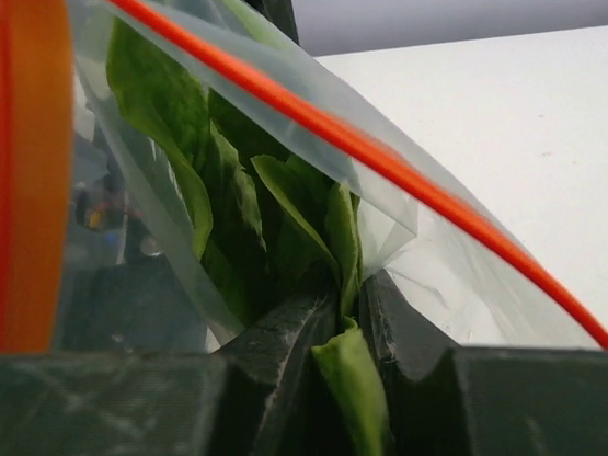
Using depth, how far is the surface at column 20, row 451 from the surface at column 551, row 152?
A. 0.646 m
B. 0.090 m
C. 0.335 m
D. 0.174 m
A. 0.646 m

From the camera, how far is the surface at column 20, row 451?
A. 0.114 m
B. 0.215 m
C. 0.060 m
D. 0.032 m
D. 0.032 m

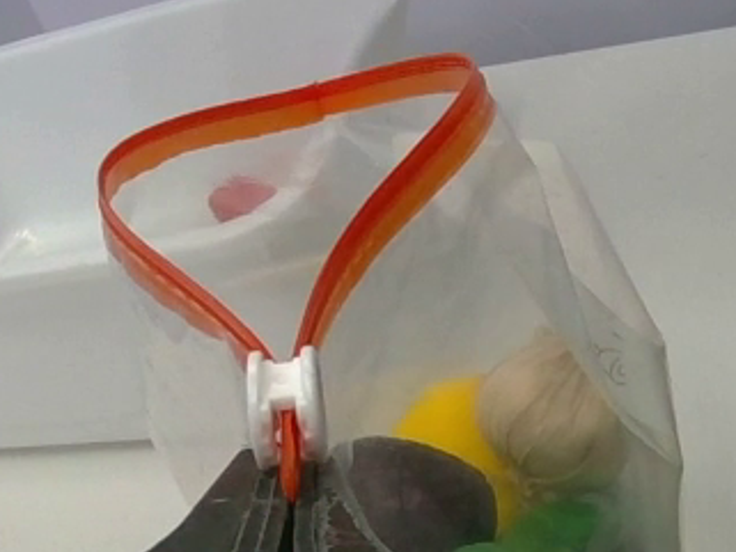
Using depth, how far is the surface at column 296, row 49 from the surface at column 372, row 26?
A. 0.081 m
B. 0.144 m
B. 0.144 m

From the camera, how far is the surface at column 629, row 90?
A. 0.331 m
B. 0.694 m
B. 0.694 m

